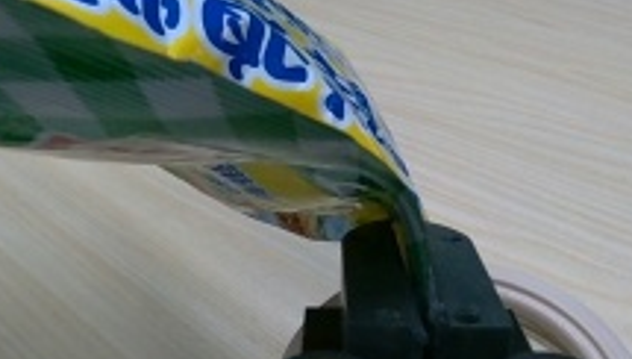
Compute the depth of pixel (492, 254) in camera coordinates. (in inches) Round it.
11
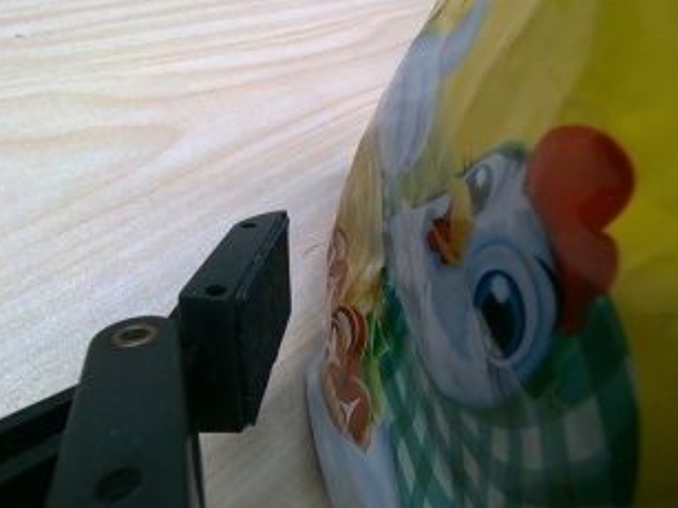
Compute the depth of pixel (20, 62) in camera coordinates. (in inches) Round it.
6
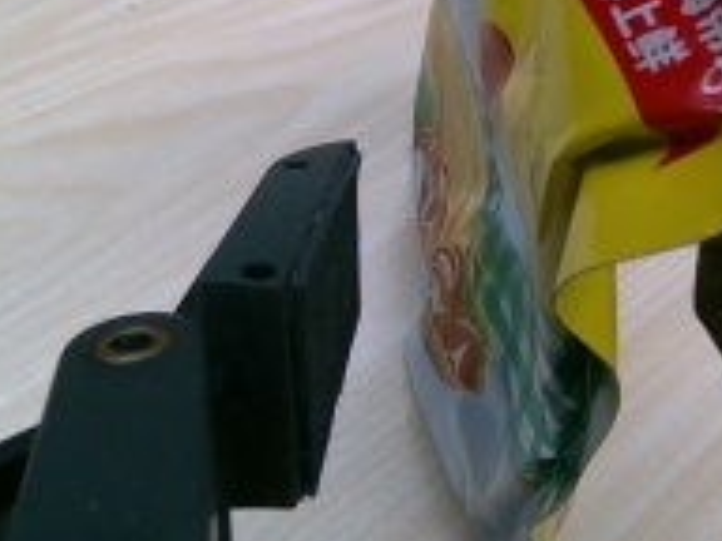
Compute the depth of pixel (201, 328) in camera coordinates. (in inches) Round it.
3
